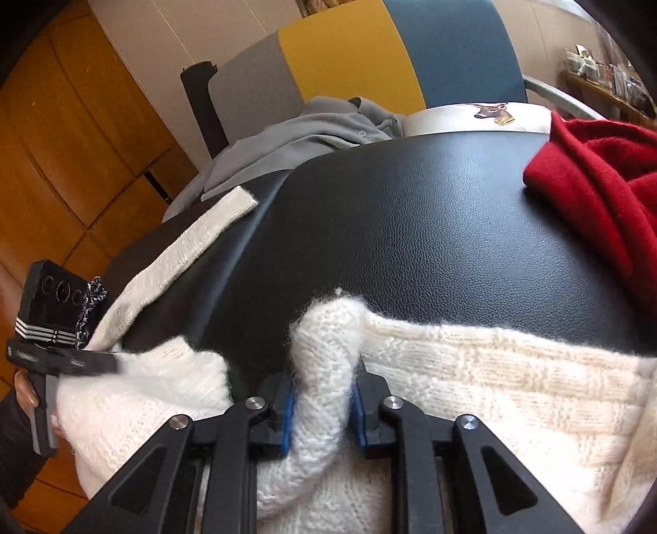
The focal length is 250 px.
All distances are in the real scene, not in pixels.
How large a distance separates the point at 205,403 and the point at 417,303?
0.506ft

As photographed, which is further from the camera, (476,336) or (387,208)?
(387,208)

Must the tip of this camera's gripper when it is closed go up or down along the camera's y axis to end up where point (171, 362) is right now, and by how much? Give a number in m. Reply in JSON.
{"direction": "down", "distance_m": 0.031}

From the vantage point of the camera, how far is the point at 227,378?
0.558 feet

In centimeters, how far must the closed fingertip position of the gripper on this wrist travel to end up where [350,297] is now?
5.5

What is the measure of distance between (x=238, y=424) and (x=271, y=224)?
24.4 cm

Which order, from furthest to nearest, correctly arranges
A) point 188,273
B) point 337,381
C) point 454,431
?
point 188,273 > point 337,381 > point 454,431

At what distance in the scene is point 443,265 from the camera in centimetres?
15.9

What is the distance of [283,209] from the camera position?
0.289 m

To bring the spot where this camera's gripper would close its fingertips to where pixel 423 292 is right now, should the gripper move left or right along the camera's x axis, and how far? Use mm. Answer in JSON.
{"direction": "right", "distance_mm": 63}

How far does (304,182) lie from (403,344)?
0.260 metres

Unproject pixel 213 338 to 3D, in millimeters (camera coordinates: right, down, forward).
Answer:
(-97, 47, 204)

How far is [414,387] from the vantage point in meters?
0.104

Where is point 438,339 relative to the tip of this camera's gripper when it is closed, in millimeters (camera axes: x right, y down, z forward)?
(57, -9, -12)

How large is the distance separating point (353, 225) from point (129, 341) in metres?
0.316

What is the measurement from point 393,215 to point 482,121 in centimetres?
48.6

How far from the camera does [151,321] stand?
0.261 meters

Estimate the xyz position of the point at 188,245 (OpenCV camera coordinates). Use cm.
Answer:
(-18.8, -5.5, 31.4)

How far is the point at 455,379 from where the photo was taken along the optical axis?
0.100m

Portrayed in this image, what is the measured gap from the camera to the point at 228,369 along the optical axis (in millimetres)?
177

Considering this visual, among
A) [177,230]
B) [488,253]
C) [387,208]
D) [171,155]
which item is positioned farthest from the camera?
[171,155]

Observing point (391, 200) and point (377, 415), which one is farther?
point (391, 200)

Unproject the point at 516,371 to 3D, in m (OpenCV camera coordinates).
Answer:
(0.095, 0.043, 0.092)

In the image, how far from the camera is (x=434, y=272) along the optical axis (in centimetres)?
15.9

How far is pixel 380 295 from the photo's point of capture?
16.5 cm

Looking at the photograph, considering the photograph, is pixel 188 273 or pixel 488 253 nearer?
pixel 488 253

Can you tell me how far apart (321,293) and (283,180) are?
0.233m
